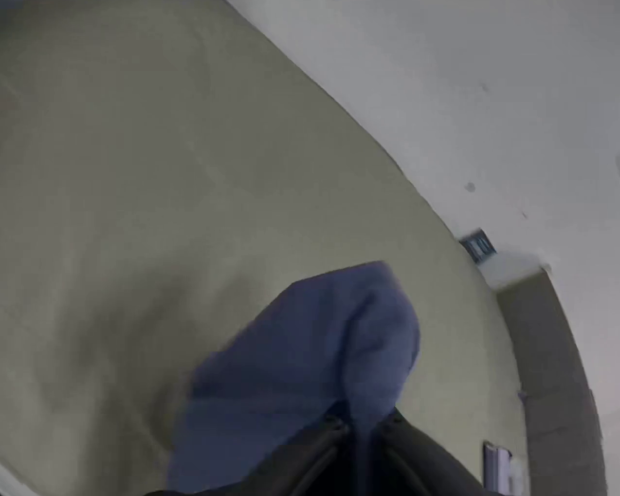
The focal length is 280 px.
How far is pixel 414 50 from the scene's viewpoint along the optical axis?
2.587 ft

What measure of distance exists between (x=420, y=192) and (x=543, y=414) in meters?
1.025

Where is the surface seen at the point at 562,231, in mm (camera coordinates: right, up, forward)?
(1204, 135, 958)

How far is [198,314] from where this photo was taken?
0.262 meters

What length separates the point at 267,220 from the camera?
394 millimetres

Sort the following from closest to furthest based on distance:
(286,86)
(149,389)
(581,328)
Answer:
(149,389) → (286,86) → (581,328)

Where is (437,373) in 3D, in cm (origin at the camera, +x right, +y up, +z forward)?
(26.1, -25.9, 48.9)

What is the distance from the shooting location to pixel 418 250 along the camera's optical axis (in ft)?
2.372

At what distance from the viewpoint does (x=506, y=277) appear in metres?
1.179

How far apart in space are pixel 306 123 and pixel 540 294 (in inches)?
48.44

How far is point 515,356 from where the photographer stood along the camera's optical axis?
0.849m

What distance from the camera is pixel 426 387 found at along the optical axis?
0.440m

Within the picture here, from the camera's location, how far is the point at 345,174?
64.7 centimetres

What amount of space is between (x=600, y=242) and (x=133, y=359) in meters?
1.782

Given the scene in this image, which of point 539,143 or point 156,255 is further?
point 539,143

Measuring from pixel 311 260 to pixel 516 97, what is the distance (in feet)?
3.310

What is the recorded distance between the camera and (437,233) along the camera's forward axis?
950 mm

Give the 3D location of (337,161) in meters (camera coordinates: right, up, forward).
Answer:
(0.060, 0.213, 0.659)

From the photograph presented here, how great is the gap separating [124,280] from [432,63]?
3.513 feet

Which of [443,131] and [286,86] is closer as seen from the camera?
[286,86]

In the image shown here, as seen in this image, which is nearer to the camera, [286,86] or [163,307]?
[163,307]

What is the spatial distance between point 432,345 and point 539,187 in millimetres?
952

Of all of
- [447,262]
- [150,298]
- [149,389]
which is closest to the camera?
[149,389]
